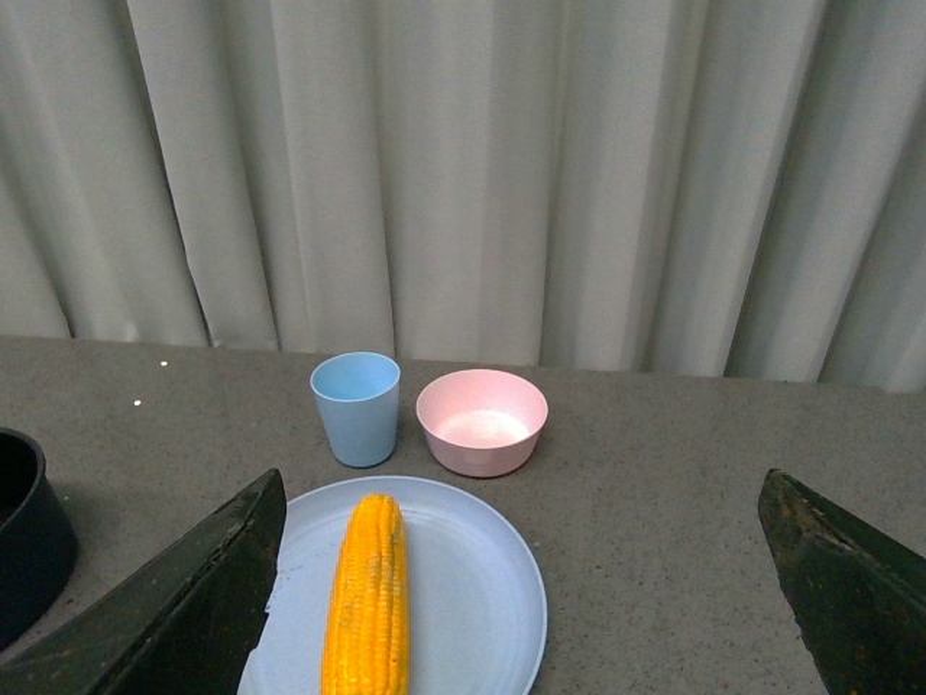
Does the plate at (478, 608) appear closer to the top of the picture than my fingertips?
No
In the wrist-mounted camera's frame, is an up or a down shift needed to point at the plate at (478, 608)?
down
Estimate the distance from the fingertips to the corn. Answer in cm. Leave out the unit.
25.0
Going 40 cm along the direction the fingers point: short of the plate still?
No
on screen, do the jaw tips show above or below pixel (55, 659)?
Above
